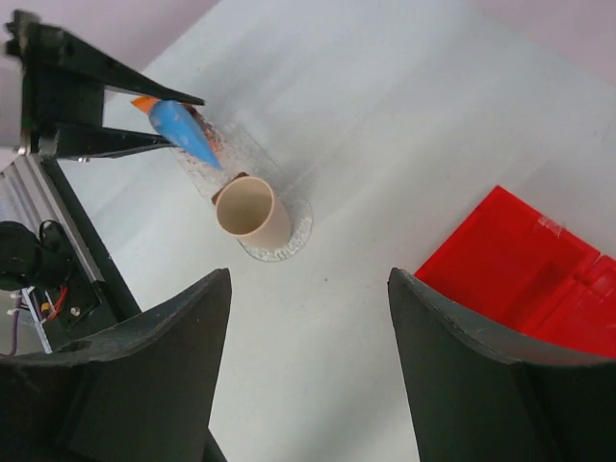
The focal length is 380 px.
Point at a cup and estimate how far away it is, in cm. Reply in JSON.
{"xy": [251, 212], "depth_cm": 52.6}
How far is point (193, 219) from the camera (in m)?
0.603
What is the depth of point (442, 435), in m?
0.090
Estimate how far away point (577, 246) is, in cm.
37.6
